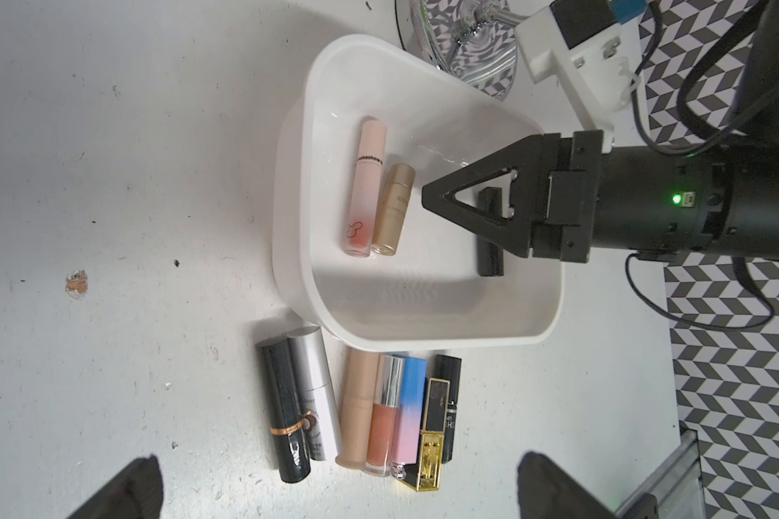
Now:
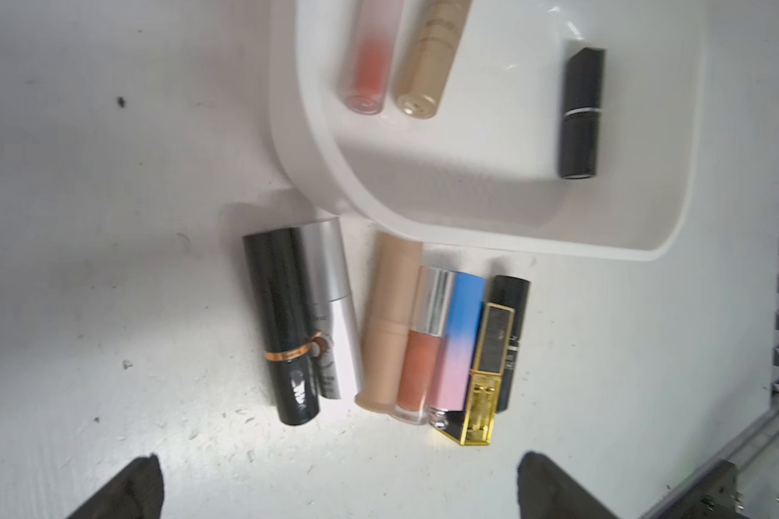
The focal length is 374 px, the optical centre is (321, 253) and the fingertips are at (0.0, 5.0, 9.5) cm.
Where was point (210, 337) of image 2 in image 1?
[231, 420]
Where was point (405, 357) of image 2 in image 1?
[371, 424]
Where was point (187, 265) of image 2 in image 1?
[216, 369]
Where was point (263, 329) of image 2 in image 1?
[269, 411]
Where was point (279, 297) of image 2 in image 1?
[281, 388]
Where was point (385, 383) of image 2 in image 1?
[358, 445]
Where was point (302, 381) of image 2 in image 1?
[298, 448]
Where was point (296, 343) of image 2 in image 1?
[294, 420]
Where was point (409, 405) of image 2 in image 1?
[376, 461]
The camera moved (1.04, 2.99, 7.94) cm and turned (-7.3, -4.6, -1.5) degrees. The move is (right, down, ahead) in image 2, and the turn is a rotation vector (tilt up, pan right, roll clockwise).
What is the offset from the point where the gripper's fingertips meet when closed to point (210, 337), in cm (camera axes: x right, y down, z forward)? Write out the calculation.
Match in image 1: (231, 420)
Lens distortion: small
Without the rotation = (231, 420) rotated by (7.3, 4.6, 1.5) degrees = (262, 362)
Shift in x = 262 - 210 = 52 px
Pixels from centre = 262 - 321 = -59 px
Depth = (focal length * move right - pixels from centre * move ahead) / shift = (374 * 1.04 - (-59) * 7.94) / 52 = (388.96 - (-468.46)) / 52 = 857.42 / 52 = 16.5 cm
Right of the camera ~ -4.9 cm
Down from the camera ~ 3.5 cm
Offset = (right, down, depth) - fingertips = (-4.9, 3.5, 16.5) - (0.0, 5.0, 9.5) = (-4.9, -1.5, 7.0) cm
Would the fingertips close on that exact spot? no
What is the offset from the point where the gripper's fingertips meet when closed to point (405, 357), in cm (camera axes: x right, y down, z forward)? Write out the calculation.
Match in image 1: (371, 424)
Lens distortion: small, but non-square pixels can throw off triangulation
Depth by eye ~ 19.8 cm
Right of the camera ~ 4.4 cm
Down from the camera ~ 5.1 cm
Offset = (right, down, depth) - fingertips = (4.4, 5.1, 19.8) - (0.0, 5.0, 9.5) = (4.4, 0.1, 10.3) cm
Would the fingertips close on that exact spot? no
